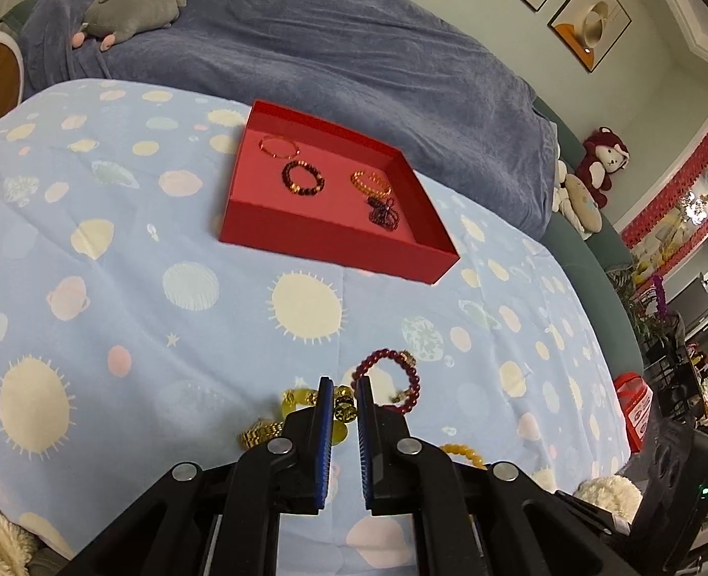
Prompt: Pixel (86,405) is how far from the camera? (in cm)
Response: 12.5 centimetres

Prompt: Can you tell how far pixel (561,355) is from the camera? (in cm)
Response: 43.6 centimetres

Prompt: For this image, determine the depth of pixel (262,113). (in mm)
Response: 372 millimetres

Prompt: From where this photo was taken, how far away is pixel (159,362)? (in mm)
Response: 168 millimetres

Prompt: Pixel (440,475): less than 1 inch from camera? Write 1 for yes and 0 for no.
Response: 0

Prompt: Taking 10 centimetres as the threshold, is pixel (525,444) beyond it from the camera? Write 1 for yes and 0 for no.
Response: 1

